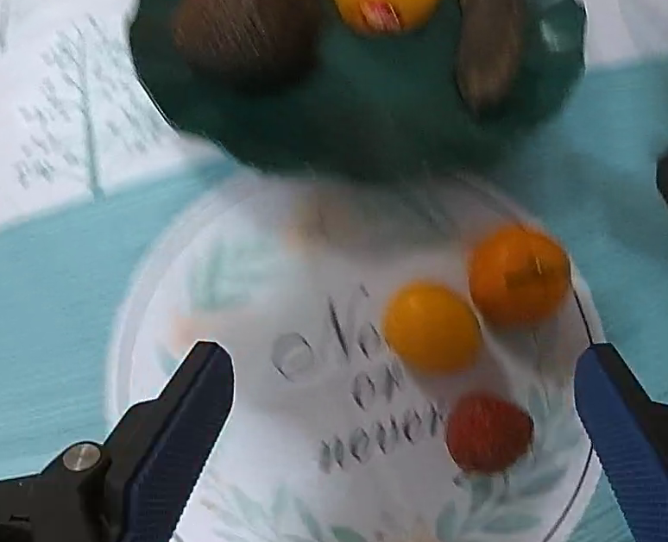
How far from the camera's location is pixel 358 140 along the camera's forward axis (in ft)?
0.750

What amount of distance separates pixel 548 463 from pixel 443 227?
0.108m

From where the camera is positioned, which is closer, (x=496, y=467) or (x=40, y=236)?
(x=496, y=467)

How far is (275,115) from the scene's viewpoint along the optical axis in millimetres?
236

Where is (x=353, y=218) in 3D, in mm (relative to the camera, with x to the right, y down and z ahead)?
(8, -22, 225)

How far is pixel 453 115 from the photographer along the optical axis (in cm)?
23.3

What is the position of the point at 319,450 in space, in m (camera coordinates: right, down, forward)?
(-0.006, 0.068, 0.193)

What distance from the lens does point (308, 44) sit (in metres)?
0.216

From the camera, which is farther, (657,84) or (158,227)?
(657,84)

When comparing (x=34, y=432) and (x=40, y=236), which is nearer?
(x=34, y=432)

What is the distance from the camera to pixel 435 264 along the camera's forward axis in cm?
21.7

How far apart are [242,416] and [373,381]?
5.2 cm

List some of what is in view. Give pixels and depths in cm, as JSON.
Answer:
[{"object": "red fruit", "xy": [488, 432], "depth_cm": 16.8}]

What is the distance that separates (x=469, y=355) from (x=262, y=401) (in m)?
0.079

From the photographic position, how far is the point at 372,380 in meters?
0.202

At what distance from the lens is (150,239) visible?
22.3 centimetres

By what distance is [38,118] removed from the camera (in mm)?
249

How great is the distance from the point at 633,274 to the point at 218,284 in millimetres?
182
